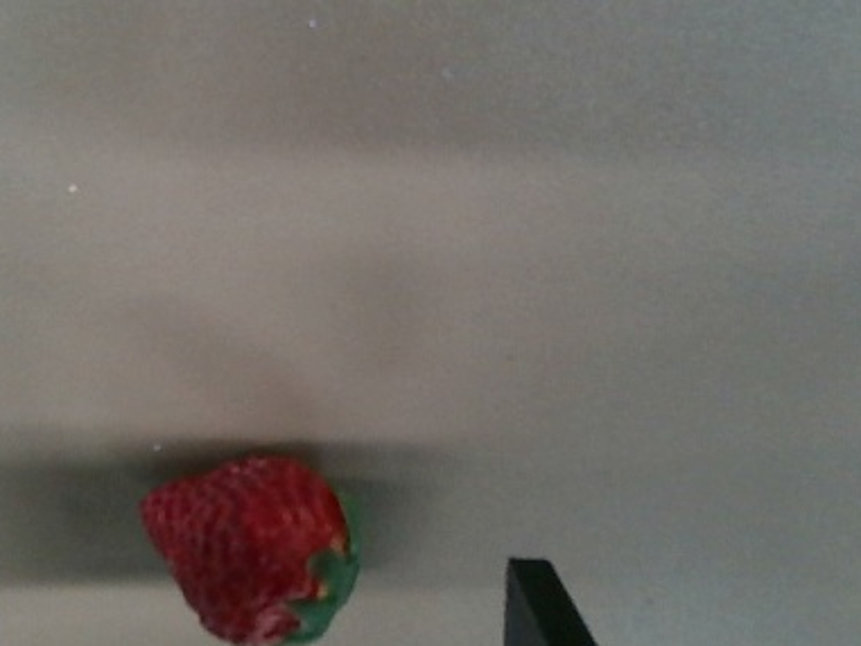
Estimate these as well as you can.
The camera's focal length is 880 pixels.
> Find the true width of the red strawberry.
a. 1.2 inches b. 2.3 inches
a. 1.2 inches
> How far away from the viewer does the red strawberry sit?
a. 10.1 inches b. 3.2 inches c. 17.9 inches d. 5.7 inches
d. 5.7 inches
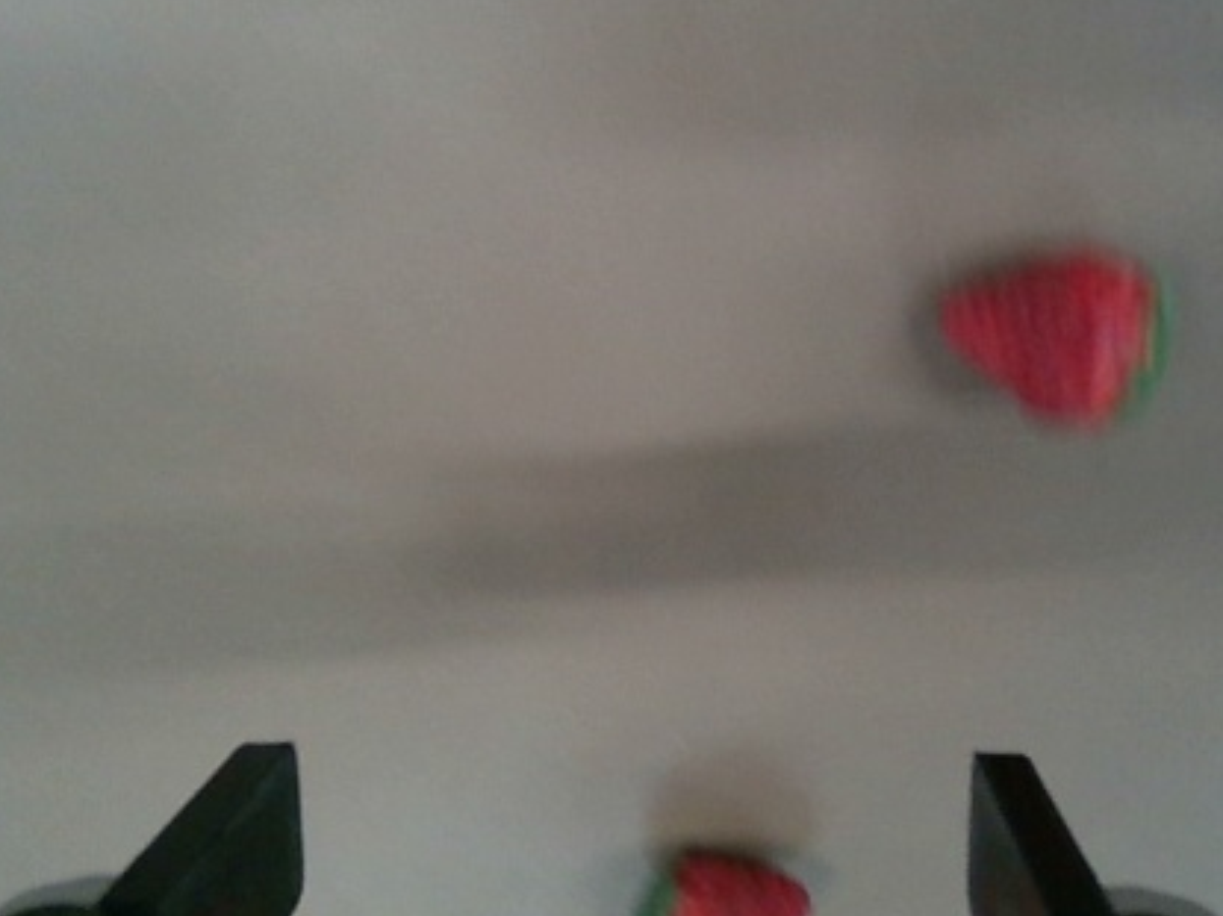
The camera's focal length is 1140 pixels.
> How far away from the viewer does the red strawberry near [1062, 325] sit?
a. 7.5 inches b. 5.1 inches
a. 7.5 inches
